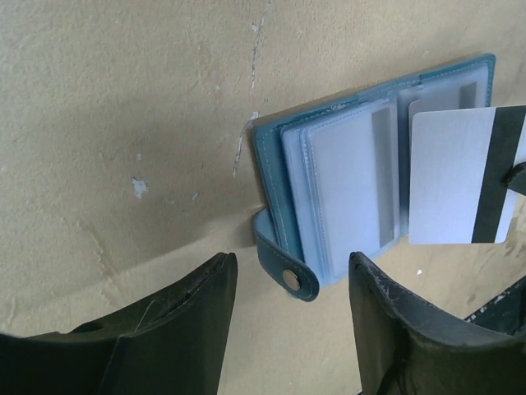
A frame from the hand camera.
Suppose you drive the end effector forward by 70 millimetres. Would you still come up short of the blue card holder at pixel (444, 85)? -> yes
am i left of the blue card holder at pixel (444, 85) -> yes
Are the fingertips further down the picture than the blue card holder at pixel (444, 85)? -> yes
